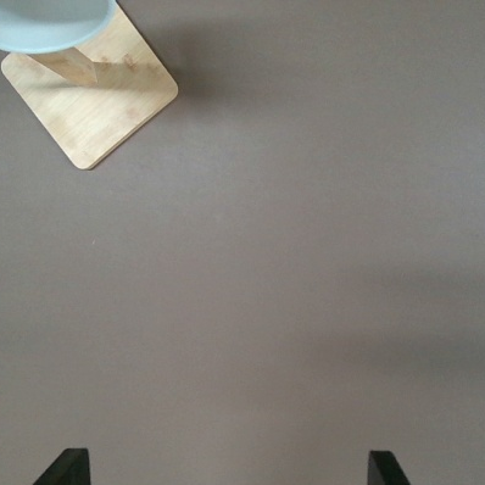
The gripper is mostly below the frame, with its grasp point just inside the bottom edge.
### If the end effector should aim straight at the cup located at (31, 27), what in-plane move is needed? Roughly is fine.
Left by 15 cm and up by 24 cm.

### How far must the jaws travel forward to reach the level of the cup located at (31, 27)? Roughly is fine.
About 19 cm.

